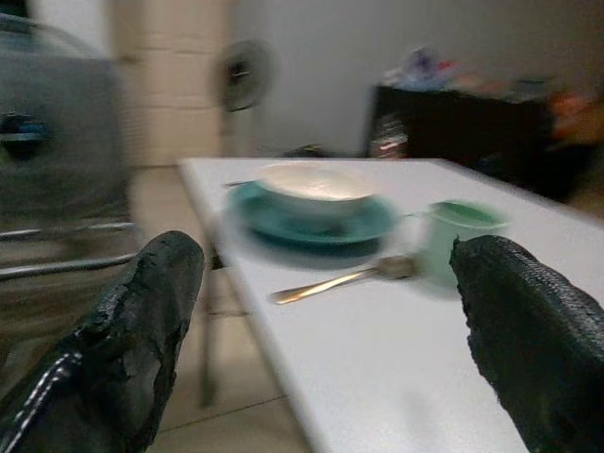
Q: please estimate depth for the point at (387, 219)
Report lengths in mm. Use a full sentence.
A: Judging by eye, the point at (387, 219) is 519 mm from the camera.
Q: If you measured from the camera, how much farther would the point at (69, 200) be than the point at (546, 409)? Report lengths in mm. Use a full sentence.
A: Measured from the camera, the point at (69, 200) sits behind the point at (546, 409) by 826 mm.
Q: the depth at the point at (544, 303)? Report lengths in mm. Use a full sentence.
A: From the viewpoint of this photo, the point at (544, 303) is 68 mm away.
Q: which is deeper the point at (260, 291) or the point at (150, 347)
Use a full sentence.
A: Of the point at (260, 291) and the point at (150, 347), the one sitting further away is the point at (260, 291).
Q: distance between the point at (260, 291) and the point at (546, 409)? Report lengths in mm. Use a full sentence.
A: Taking depth into account, the point at (260, 291) and the point at (546, 409) are 340 mm apart.
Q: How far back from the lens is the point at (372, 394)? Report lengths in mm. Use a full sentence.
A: The distance from the camera to the point at (372, 394) is 293 mm.
